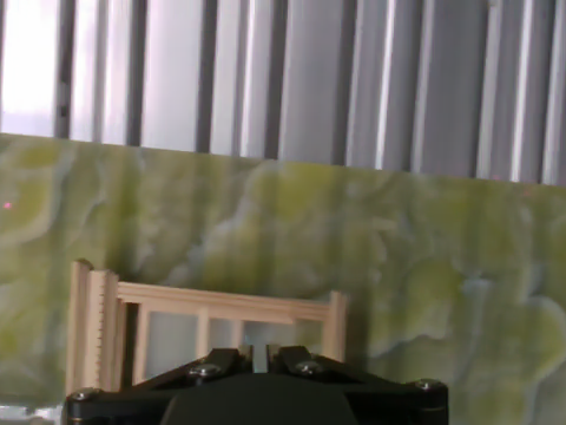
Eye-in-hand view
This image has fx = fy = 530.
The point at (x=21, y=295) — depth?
About 30.1 cm from the camera.
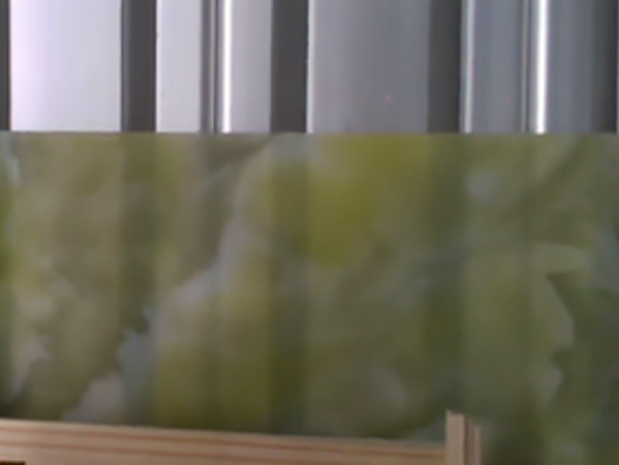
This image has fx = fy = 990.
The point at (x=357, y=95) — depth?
About 26.4 cm from the camera.
